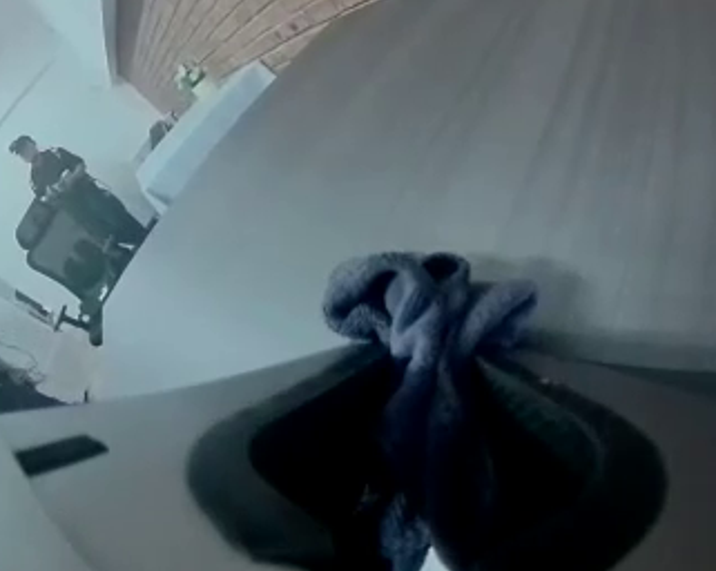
Which is the more distant of the spot at (x=500, y=36) and the cloth @ (x=424, y=331)? Tell me briefly.
=> The spot at (x=500, y=36), by depth.
Which is nearer to us in this shot, the spot at (x=157, y=315) or the spot at (x=213, y=119)? Tell me briefly.
=> That would be the spot at (x=157, y=315).
Which is at a greater distance from the camera, the spot at (x=618, y=264) or the spot at (x=536, y=188)? Tell me briefly.
=> Probably the spot at (x=536, y=188).
Distance from camera: which is greater, the spot at (x=141, y=99) or the spot at (x=710, y=163)? Tell me briefly.
=> The spot at (x=141, y=99), it's more distant.
Could you tell me how far apart the spot at (x=213, y=119) and the cloth @ (x=424, y=331) really are? Tell me briefly.
=> Estimated: 1194 mm.
I want to know how far the spot at (x=536, y=188) is from the spot at (x=141, y=99). Tell me briefly.
=> I'd say 4325 mm.
